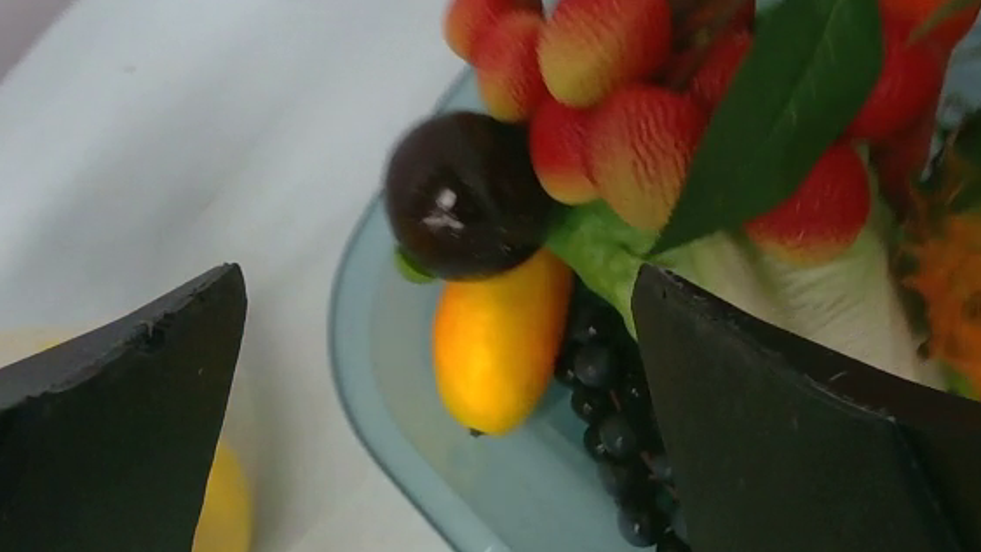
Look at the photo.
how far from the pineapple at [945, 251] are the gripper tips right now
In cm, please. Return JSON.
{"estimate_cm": 14.7}

